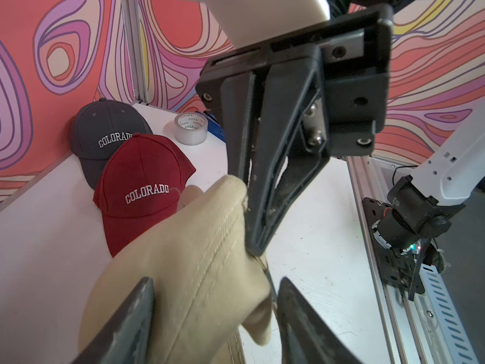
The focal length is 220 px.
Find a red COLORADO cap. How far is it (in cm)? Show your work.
Pixel: (148, 170)
Edge pixels: (101, 211), (182, 153)
Span in pixels = √((182 − 101)² + (211 − 153)²) = 100 px
Physical span ≈ 19.1 cm
Depth = focal length × physical span / span in pixels = 220 × 19.1 / 100 = 42.0 cm
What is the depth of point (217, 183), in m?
0.104
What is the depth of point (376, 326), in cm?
34.4
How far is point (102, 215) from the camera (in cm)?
42.4
